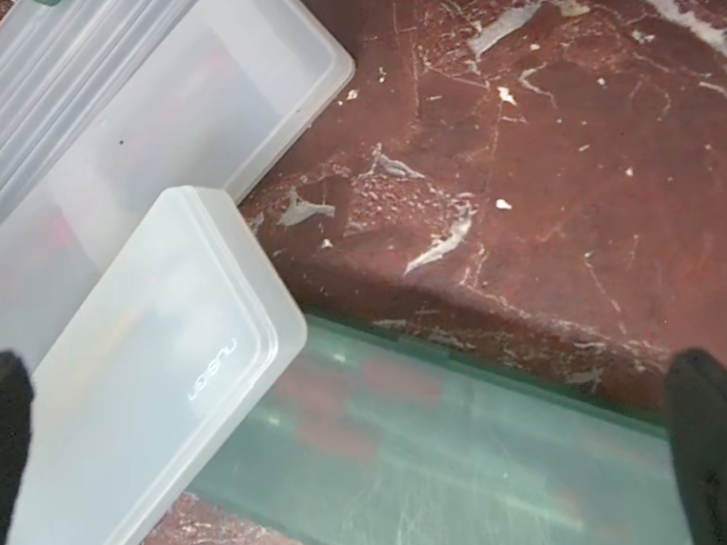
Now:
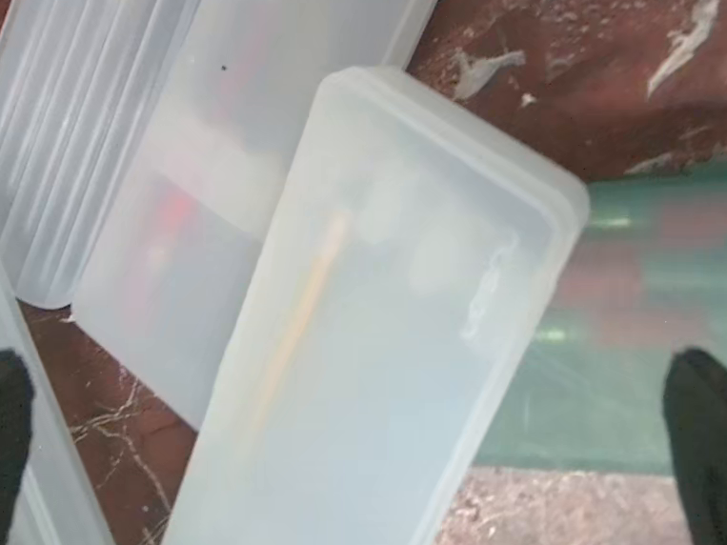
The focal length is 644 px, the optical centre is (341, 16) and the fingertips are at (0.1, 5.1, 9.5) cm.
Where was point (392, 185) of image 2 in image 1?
[184, 277]
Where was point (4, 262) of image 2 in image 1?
out of view
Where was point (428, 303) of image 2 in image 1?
[179, 367]
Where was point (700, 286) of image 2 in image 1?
[374, 422]
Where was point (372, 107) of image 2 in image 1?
[186, 219]
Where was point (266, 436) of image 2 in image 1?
[61, 425]
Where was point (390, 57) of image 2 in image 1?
[233, 180]
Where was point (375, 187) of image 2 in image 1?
[175, 274]
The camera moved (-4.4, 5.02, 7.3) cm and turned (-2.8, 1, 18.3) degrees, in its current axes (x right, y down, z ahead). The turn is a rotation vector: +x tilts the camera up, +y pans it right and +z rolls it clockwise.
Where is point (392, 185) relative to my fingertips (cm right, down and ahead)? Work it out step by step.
Match in image 1: (184, 277)
Lens distortion: small
With the camera's turn undone = (184, 277) rotated by (2.8, -1, -18.3) degrees = (259, 279)
Parallax in x = 259 - 392 = -133 px
Pixels from centre = 259 - 341 = -82 px
Depth = (focal length · move right - pixels from centre · move ahead) / parallax = (644 · (-4.4) - (-82) · 7.3) / (-133) = (-2833.6 - (-598.6)) / (-133) = -2235 / (-133) = 16.8 cm
Right of the camera ≈ 1.3 cm
Down from the camera ≈ 4.1 cm
From the fingertips = (right, down, depth) - fingertips = (1.3, 4.1, 16.8) - (0.1, 5.1, 9.5) = (1.2, -1.0, 7.3) cm
Is that point where the fingertips would close? no
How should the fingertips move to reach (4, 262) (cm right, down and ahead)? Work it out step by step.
Match in image 1: out of view, so can't triangulate
Depth ≈ 25.4 cm
Right of the camera ≈ -13.3 cm
Down from the camera ≈ 9.0 cm
From the fingertips = (right, down, depth) - fingertips = (-13.3, 9.0, 25.4) - (0.1, 5.1, 9.5) = (-13.4, 3.9, 15.9) cm
Is that point where the fingertips would close? no
